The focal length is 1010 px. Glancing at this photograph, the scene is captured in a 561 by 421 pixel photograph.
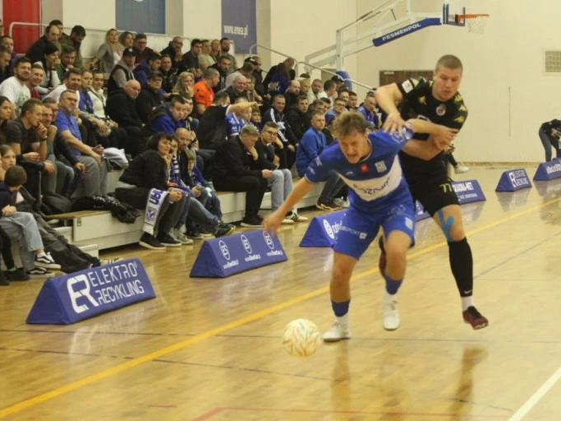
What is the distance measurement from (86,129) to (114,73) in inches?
131

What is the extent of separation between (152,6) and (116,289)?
1476 centimetres

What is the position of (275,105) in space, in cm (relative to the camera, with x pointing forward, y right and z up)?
(1906, -9, 198)

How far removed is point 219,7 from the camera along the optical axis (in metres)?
24.7

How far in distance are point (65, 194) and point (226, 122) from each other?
4.09m

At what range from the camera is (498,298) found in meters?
9.86

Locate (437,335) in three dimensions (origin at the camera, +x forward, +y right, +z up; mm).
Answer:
(8254, 1285, -1026)

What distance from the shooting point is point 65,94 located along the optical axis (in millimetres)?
13884

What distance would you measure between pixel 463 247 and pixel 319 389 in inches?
81.5

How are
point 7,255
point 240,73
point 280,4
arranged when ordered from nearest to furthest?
1. point 7,255
2. point 240,73
3. point 280,4

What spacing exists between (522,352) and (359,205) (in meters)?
1.67

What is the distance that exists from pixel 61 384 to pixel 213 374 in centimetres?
105

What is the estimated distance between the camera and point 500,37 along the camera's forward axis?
3022 cm

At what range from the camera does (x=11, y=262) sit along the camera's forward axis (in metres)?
11.2

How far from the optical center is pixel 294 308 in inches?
377

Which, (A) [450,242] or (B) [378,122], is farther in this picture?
(B) [378,122]

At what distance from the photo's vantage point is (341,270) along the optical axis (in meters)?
7.67

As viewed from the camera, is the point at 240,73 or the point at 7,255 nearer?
the point at 7,255

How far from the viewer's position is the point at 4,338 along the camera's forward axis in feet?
27.8

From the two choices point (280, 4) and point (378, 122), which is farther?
point (280, 4)

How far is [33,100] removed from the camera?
12478 mm

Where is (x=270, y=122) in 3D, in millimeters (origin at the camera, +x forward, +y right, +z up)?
(16751, -164, 1467)

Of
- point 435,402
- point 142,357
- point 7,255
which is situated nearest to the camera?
point 435,402
